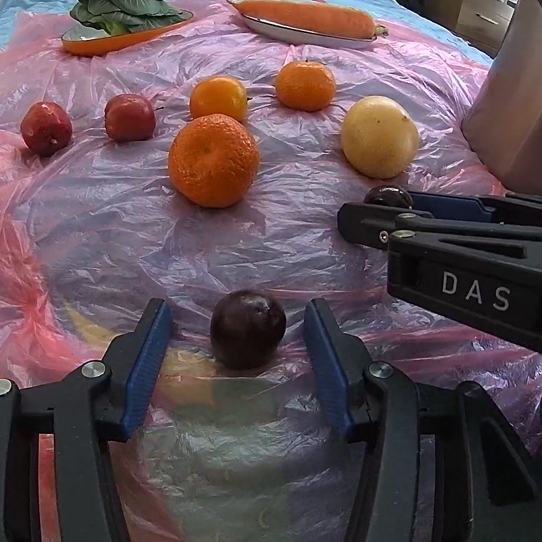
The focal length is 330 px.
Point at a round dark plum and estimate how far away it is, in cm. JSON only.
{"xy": [247, 328], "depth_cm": 10.3}
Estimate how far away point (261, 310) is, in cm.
10.6
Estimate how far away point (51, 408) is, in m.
0.062
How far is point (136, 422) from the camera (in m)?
0.069
